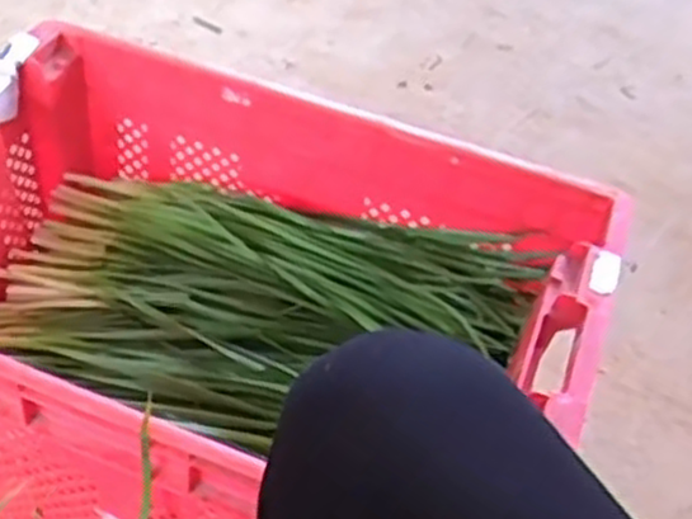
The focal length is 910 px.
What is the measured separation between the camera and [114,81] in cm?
96.6

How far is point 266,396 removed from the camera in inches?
30.51

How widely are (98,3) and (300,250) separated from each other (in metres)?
0.960

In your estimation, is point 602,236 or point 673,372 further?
point 673,372

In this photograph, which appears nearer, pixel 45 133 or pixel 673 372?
pixel 45 133

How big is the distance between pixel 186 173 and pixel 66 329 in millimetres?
232

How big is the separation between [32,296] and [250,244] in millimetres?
227

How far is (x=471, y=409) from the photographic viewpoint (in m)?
0.453

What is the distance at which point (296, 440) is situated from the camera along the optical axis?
0.462 metres

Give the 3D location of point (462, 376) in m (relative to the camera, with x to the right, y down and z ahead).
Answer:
(0.057, 0.058, 0.452)

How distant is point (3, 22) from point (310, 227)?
35.88 inches

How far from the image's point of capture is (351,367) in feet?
1.472

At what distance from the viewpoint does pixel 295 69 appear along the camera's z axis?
5.050 feet

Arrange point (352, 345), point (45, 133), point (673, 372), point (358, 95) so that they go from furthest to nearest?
point (358, 95)
point (673, 372)
point (45, 133)
point (352, 345)

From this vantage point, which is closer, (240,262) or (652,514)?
(240,262)

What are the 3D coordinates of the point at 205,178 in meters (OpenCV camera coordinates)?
(-0.158, -0.090, 1.011)

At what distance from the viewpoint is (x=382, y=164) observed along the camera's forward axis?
3.012 ft

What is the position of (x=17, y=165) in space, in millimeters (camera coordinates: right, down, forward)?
(-354, -101, 960)

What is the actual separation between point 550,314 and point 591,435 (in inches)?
13.25

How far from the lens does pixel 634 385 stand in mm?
1121

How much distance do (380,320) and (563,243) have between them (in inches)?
7.65

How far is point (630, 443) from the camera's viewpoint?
3.469 ft

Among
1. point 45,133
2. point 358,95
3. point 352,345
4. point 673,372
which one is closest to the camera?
point 352,345
